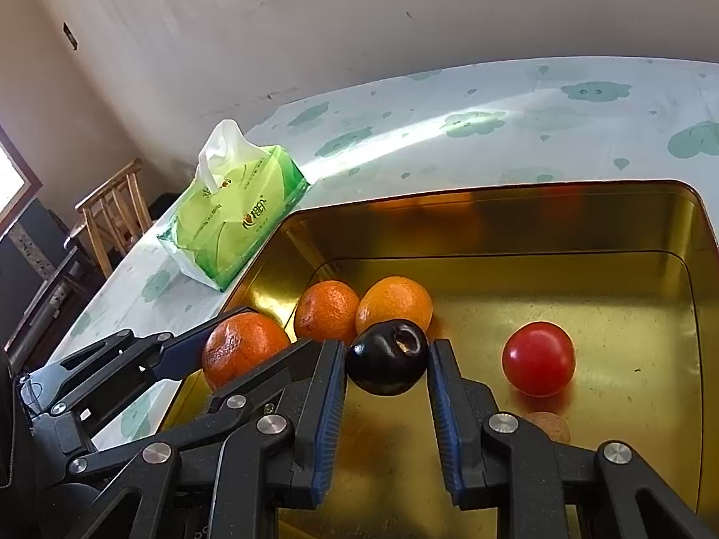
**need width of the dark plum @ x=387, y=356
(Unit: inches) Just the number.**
0.9

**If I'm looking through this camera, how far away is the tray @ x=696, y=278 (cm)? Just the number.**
13.3

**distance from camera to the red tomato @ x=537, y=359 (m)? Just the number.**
0.138

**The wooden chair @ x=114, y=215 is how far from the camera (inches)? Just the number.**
42.3

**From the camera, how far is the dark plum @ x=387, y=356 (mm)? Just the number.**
111

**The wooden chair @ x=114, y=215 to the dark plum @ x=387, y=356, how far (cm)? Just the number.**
135.1

